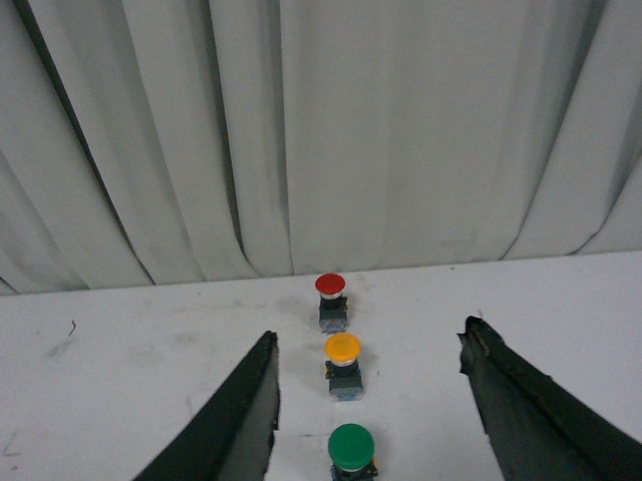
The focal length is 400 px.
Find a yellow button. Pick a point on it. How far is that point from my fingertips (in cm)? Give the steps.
Where the fingertips would meet: pixel (353, 335), depth ≈ 10.0 cm
Yellow button: pixel (342, 346), depth ≈ 40.9 cm
Ahead = object depth − fingertip depth = 40.9 − 10.0 = 30.9 cm
Right of the fingertips ≈ 1.3 cm
Down from the fingertips ≈ 8.1 cm
Total distance = √(ahead² + right² + down²) = √(30.9² + 1.3² + 8.1²) = 32.0 cm
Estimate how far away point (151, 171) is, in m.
0.51
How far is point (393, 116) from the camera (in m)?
0.46
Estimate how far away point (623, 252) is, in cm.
61.6
